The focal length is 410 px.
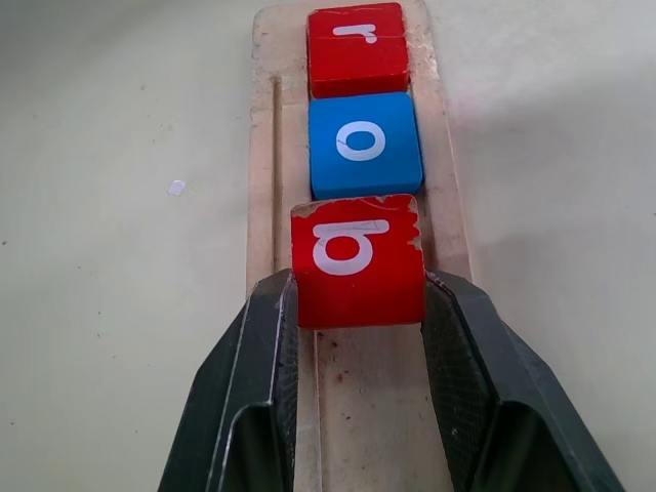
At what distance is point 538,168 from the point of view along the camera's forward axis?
0.395 feet

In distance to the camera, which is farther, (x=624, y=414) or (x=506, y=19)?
(x=506, y=19)

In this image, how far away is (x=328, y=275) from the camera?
0.09 meters

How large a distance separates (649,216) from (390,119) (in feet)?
0.26

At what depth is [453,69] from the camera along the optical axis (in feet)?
0.44

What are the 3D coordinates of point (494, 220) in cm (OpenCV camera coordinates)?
(5.0, -0.7, 11.6)

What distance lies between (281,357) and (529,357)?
40mm

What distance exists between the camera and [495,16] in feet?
0.46

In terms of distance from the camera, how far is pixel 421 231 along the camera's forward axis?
11.2 centimetres

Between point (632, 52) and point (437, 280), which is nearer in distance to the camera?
point (437, 280)

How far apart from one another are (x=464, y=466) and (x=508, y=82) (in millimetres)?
117

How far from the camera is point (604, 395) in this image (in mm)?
99

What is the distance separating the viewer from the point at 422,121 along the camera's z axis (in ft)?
0.40

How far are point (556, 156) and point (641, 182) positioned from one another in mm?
24

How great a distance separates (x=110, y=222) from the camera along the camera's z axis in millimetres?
129

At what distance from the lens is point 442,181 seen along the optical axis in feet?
0.38

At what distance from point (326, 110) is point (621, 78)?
96 millimetres

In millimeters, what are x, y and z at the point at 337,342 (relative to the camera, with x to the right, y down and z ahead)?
(4, 25, 106)

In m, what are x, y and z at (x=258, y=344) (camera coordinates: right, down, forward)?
(-0.011, 0.017, 0.068)

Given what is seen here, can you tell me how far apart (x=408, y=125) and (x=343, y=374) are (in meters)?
0.07

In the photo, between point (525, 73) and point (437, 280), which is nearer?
point (437, 280)
